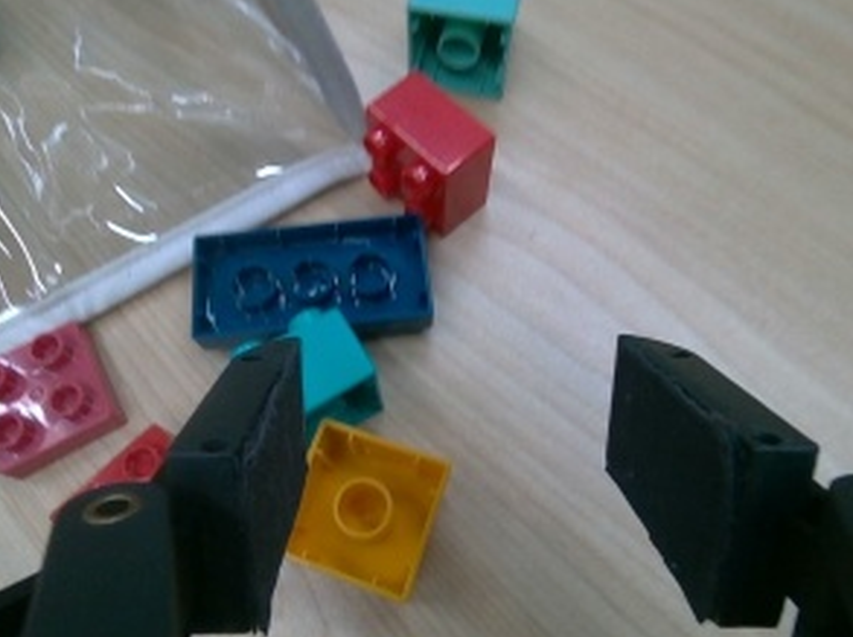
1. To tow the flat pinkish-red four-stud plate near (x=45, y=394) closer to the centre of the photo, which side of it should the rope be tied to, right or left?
Right
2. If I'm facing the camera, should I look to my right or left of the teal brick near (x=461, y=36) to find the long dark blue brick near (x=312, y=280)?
Right
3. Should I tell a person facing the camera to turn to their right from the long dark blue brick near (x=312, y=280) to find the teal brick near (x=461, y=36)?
No
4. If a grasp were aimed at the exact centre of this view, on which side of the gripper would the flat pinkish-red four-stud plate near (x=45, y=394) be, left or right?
Left
